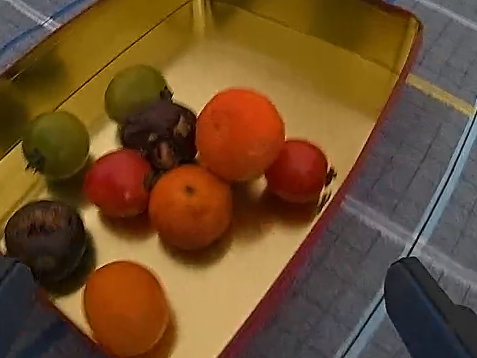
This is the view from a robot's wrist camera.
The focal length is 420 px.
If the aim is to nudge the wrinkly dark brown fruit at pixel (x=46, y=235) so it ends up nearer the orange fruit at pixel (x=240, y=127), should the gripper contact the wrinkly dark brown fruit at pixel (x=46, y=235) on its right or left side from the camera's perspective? Left.
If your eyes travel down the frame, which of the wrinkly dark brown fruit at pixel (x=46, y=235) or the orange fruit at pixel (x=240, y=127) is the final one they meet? The wrinkly dark brown fruit.
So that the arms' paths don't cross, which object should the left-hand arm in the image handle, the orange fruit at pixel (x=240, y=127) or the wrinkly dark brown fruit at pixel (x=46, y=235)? The wrinkly dark brown fruit.
